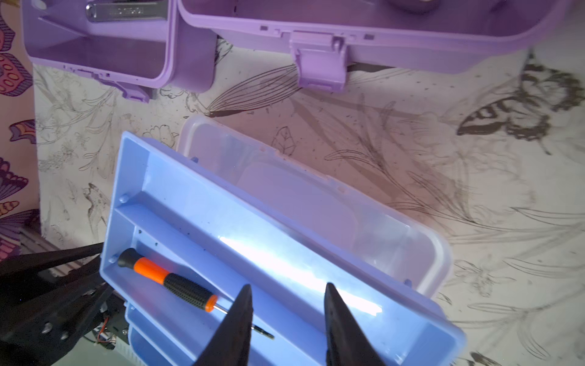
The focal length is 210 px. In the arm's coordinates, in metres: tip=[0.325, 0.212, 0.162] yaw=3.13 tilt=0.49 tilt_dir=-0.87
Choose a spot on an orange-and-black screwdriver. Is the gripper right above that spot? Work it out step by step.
Orange-and-black screwdriver: pixel (181, 286)
Going straight down, the gripper lands at: (331, 214)
Offset right in the picture ≈ -0.108 m
Offset up in the picture ≈ -0.040 m
Picture right, in the arm's axes = (cos(yaw), sin(yaw)) = (cos(3.13), sin(3.13)) = (-1.000, 0.012)
Picture up, in the arm's axes = (-sin(yaw), cos(yaw)) = (-0.012, -1.000)
Move = offset right × picture right + offset up × picture up = -0.108 × (-1.000, 0.012) + (-0.040) × (-0.012, -1.000) = (0.108, 0.039) m
Goal = tip + move = (0.325, 0.212) + (0.108, 0.039) = (0.433, 0.251) m
Distance to move = √(0.108² + 0.039²) = 0.115 m
Lined up (within 0.02 m)? 0.115 ≥ 0.02, so no
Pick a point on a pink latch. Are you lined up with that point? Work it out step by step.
Pink latch: pixel (317, 50)
Going straight down, the gripper lands at: (331, 214)
Offset right in the picture ≈ -0.007 m
Offset up in the picture ≈ 0.141 m
Picture right, in the arm's axes = (cos(yaw), sin(yaw)) = (cos(3.13), sin(3.13)) = (-1.000, 0.012)
Picture up, in the arm's axes = (-sin(yaw), cos(yaw)) = (-0.012, -1.000)
Move = offset right × picture right + offset up × picture up = -0.007 × (-1.000, 0.012) + 0.141 × (-0.012, -1.000) = (0.005, -0.141) m
Goal = tip + move = (0.325, 0.212) + (0.005, -0.141) = (0.330, 0.071) m
Distance to move = √(0.005² + (-0.141)²) = 0.141 m
Lined up (within 0.02 m)? 0.141 ≥ 0.02, so no
